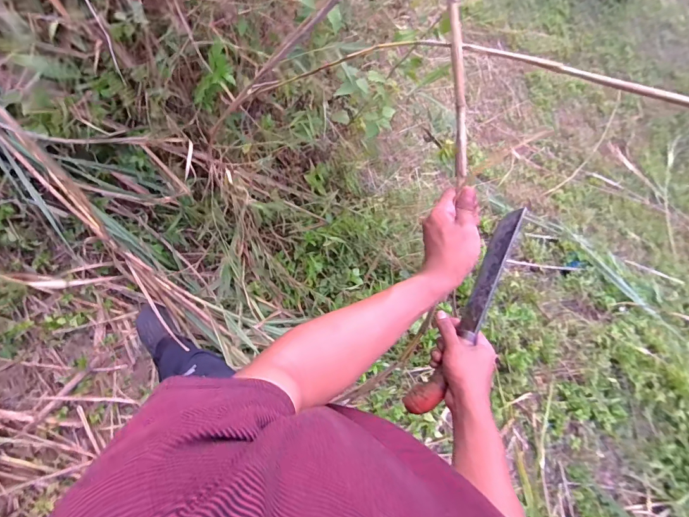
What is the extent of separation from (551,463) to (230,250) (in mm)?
1428

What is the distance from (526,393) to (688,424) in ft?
2.608

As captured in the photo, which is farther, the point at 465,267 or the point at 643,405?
the point at 643,405

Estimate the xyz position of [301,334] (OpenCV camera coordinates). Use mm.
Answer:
(-49, 79, 424)

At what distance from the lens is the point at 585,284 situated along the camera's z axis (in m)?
2.447

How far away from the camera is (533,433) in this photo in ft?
5.342

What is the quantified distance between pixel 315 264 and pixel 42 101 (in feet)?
3.316

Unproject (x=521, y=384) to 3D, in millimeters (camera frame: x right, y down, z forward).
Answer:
(650, 465, 1630)

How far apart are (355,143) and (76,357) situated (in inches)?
46.38

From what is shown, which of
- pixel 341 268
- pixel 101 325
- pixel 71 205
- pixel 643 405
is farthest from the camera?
pixel 643 405

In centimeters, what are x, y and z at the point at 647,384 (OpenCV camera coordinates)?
(128.1, 52.6, 192.4)

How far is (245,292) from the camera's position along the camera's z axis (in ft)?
4.732

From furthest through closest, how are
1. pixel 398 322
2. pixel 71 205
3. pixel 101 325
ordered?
pixel 101 325 → pixel 71 205 → pixel 398 322

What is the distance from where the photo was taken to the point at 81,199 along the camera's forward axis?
1.124 meters

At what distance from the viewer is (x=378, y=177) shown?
1590 millimetres

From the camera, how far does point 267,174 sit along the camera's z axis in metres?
1.346

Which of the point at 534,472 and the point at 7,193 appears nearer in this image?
the point at 7,193

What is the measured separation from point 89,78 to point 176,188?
417 mm

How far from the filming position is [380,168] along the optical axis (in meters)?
1.579

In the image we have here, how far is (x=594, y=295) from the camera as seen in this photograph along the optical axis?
7.912ft

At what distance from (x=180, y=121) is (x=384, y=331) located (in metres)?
1.030

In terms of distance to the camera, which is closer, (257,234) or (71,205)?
(71,205)

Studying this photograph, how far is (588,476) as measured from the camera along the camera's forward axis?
1.673m
